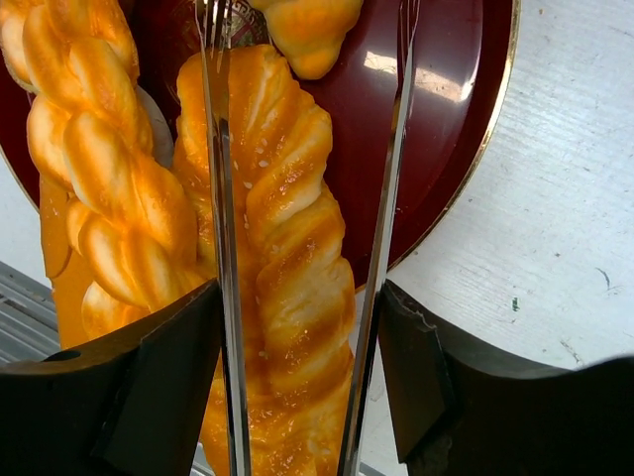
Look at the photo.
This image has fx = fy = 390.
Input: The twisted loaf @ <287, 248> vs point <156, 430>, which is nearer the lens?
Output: Point <156, 430>
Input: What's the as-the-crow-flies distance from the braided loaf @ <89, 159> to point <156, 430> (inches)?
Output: About 4.9 inches
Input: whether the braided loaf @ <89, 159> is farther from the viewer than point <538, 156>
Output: No
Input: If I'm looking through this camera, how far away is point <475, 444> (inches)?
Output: About 2.4 inches
